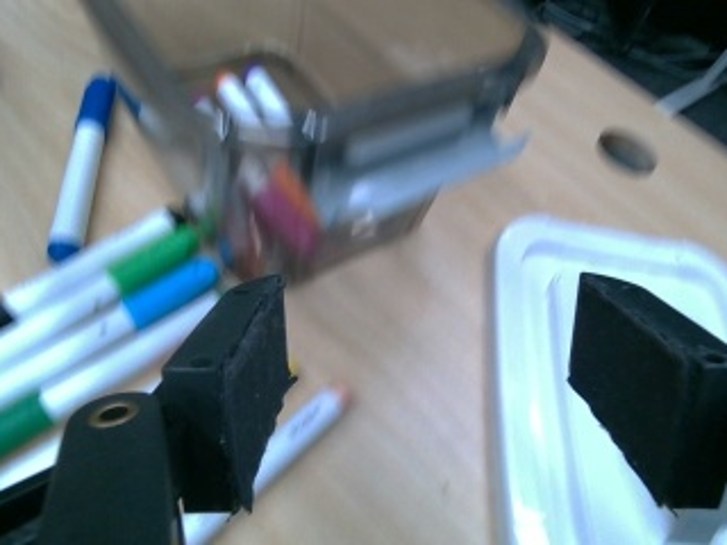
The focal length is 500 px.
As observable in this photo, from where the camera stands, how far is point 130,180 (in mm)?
287

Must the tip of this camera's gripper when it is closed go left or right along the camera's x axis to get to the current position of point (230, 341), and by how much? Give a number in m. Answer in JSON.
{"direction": "left", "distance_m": 0.034}

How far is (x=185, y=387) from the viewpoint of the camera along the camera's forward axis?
67 mm

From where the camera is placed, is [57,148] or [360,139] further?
[57,148]

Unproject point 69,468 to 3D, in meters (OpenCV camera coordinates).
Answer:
(-0.033, 0.022, 0.056)

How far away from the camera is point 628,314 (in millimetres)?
79

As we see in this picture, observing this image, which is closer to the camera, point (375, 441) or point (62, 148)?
point (375, 441)

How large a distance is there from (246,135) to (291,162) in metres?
0.018

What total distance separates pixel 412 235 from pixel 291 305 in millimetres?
86

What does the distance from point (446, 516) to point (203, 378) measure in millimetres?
188

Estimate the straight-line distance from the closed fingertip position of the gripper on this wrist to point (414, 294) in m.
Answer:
0.165

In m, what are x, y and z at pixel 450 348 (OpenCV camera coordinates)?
(0.047, 0.041, 0.262)

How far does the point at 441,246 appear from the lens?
0.977 feet

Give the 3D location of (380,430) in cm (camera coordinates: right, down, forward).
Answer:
(0.8, 7.5, 23.3)

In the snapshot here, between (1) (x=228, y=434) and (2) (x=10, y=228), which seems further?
(2) (x=10, y=228)

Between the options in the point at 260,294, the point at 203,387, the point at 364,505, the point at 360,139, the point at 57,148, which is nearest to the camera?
the point at 203,387

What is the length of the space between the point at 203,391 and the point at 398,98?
12.8 centimetres

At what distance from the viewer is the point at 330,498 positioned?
215mm

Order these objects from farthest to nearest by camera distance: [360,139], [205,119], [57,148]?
[57,148], [360,139], [205,119]

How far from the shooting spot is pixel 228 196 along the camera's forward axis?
0.178 meters

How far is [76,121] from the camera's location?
289 mm

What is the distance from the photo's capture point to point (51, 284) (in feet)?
0.761

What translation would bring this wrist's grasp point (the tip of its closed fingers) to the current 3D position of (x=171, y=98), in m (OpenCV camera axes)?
(-0.070, -0.057, 0.033)

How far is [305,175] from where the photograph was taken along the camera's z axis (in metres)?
0.167

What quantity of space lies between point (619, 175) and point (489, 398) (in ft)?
0.710

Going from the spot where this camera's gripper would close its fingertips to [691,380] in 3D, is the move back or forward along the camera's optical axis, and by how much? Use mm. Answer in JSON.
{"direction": "back", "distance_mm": 46}

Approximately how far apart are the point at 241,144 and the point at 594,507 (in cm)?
21.4
